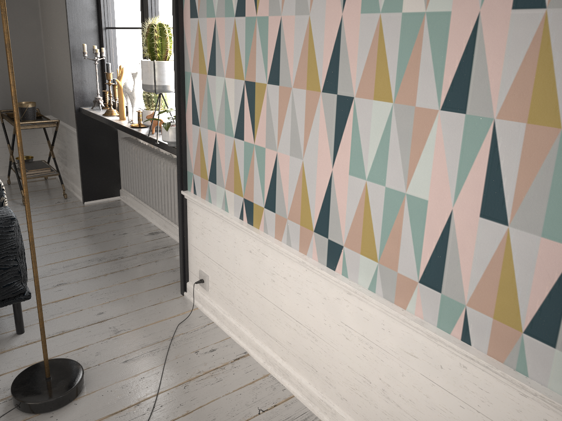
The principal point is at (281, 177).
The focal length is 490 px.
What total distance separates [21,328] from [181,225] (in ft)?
2.85

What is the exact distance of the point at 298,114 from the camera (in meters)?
1.69

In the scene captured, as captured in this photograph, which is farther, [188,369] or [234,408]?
[188,369]

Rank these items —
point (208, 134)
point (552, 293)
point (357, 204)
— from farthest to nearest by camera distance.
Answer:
1. point (208, 134)
2. point (357, 204)
3. point (552, 293)

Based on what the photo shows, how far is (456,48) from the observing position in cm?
118

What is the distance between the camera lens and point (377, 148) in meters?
1.43

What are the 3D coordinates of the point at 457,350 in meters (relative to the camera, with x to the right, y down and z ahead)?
(0.46, 0.45, 1.27)

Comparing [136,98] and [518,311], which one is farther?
[136,98]

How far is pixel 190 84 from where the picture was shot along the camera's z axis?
7.53 feet

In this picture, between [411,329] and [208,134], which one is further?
[208,134]

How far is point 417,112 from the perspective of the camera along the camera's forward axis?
51.2 inches

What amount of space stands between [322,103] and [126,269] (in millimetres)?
1862

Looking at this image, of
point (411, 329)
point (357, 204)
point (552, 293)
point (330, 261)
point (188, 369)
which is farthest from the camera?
point (188, 369)

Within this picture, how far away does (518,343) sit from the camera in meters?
1.17

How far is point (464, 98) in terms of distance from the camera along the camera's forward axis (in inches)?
46.7

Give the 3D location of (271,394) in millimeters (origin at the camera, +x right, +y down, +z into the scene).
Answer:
(-36, 860, 1921)

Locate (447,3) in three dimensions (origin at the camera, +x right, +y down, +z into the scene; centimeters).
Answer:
(41, -43, 119)

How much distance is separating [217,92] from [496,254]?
1349mm

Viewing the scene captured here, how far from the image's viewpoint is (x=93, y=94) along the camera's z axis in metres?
3.82

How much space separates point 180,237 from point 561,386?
187cm

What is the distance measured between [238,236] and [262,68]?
748 mm

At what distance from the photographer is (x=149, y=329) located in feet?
7.63

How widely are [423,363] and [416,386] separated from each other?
0.30 feet
